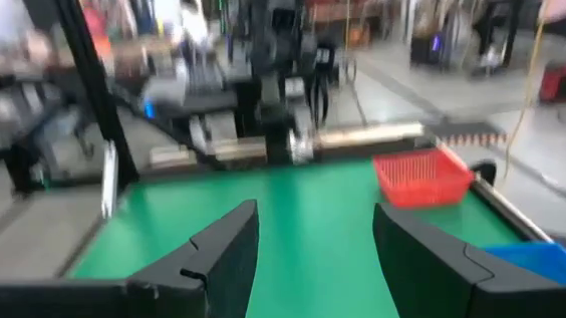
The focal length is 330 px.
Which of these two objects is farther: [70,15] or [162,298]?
[70,15]

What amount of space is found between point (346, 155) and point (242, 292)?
0.87 metres

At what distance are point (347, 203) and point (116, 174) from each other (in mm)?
544

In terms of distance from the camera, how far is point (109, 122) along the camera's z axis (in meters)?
0.73

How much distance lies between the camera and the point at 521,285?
0.180 ft

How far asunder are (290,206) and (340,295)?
10.80 inches

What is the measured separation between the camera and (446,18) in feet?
13.08

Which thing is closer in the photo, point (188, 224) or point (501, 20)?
point (188, 224)

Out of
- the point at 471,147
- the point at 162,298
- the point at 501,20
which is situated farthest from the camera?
the point at 501,20

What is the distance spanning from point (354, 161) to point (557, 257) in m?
0.52

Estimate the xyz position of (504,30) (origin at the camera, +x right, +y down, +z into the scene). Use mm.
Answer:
(2474, -1437, 3560)

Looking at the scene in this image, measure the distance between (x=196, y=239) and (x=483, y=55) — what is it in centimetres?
453.9

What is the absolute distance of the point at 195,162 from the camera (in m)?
0.92

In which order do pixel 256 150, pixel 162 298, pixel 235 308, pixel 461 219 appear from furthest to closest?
1. pixel 256 150
2. pixel 461 219
3. pixel 235 308
4. pixel 162 298

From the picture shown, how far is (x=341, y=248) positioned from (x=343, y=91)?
3.42 m

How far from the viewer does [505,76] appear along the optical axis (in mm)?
3729

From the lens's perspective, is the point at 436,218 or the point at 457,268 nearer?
the point at 457,268

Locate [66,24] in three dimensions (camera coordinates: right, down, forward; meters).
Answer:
(-0.421, -0.262, 0.631)

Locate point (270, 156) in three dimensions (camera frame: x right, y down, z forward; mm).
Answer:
(-33, -5, 862)

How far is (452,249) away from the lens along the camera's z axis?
0.07 m

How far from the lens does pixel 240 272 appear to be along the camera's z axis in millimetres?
81

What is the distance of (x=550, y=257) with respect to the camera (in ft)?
1.50

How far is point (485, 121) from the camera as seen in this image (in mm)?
2752
